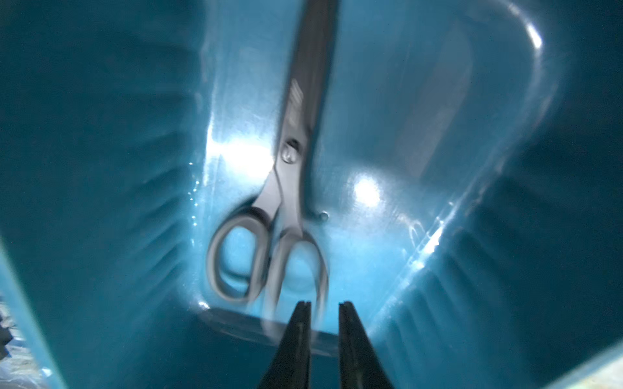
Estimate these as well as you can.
Q: Estimate depth: the black-handled scissors located at x=282, y=191. Answer in a sentence.
A: In camera coordinates, the black-handled scissors located at x=282, y=191 have a depth of 11.2 cm.
Q: Along the hand's up/down axis, how far is the black-handled scissors located at x=282, y=191 from the gripper's pointing line? Answer in a sentence.
A: To bring the jaws onto the black-handled scissors located at x=282, y=191 vertically in the wrist view, the gripper should travel 3.8 cm up.
Q: Which side of the fingers is the black-handled scissors located at x=282, y=191 on, and how far over? Answer in a sentence.
A: Taken left-right from the claw, the black-handled scissors located at x=282, y=191 are located 1.7 cm to the left.
